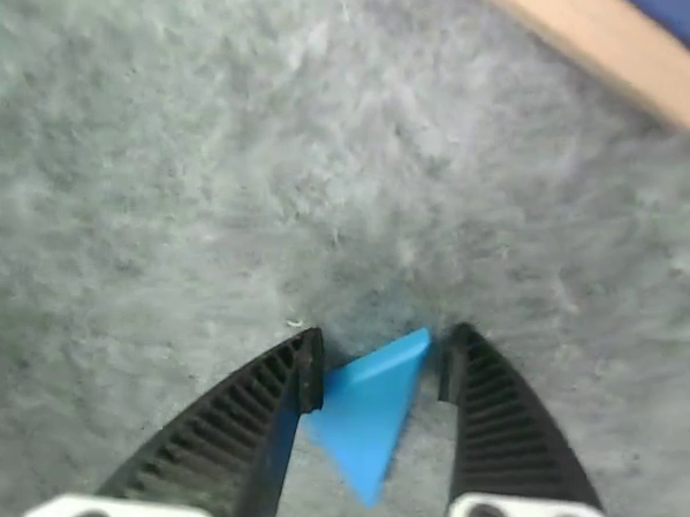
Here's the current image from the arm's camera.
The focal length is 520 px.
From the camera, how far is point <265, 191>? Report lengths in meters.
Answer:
approx. 0.130 m
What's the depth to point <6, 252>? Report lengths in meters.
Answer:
approx. 0.144 m
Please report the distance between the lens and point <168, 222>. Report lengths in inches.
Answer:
approx. 5.3 in
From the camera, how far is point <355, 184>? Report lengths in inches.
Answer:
approx. 5.0 in
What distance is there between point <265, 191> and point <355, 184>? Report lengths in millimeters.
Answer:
approx. 23 mm
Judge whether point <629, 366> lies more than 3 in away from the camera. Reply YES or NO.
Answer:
YES
